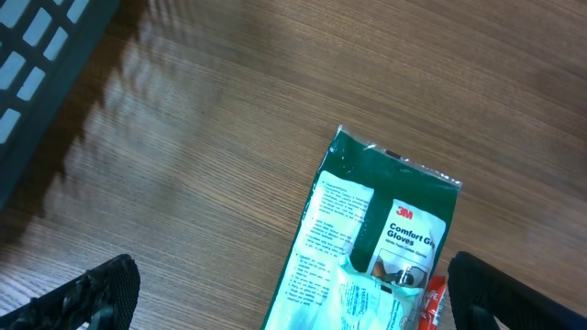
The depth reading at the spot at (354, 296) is 225 mm.
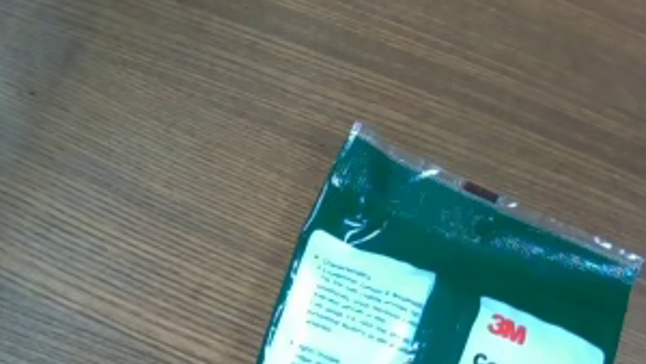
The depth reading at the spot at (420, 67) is 311 mm.
